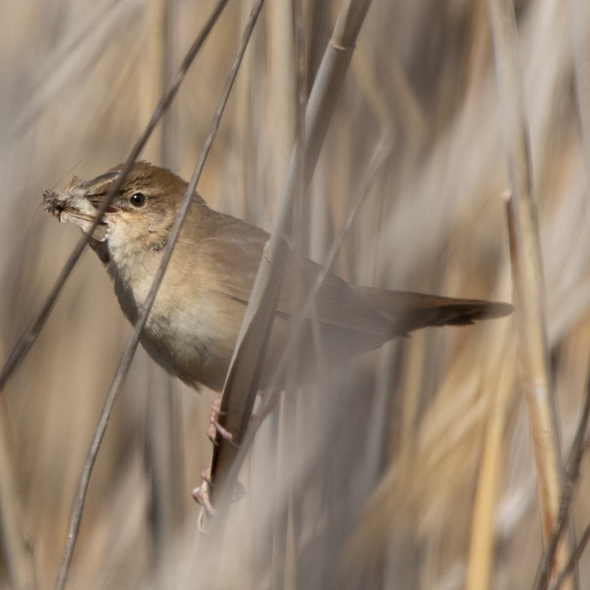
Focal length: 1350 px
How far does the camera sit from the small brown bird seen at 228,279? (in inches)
Roughly 15.2 in from the viewpoint.
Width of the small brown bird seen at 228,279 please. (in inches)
I'd say 1.9 in.
